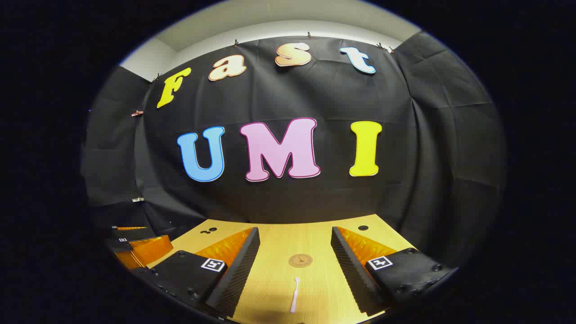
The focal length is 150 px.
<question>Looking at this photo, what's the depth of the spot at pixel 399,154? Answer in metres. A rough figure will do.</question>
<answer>That's 0.60 m.</answer>
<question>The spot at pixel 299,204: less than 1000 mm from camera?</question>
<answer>yes</answer>
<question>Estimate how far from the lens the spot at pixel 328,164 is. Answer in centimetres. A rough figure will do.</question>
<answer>I'd say 66 cm.</answer>
